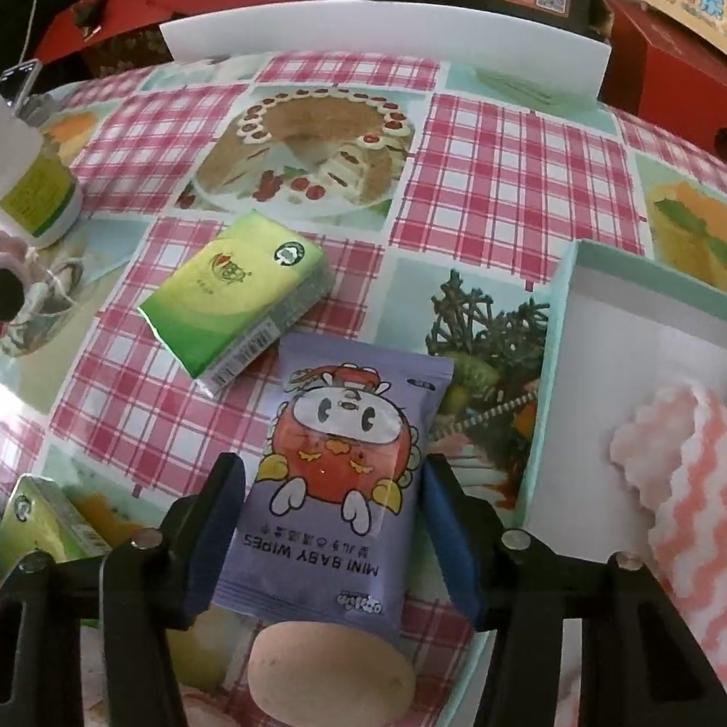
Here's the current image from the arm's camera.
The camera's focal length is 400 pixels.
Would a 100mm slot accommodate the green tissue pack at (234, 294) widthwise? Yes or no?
yes
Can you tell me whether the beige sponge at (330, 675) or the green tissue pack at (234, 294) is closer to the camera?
the beige sponge
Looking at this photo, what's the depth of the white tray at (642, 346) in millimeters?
approx. 126mm
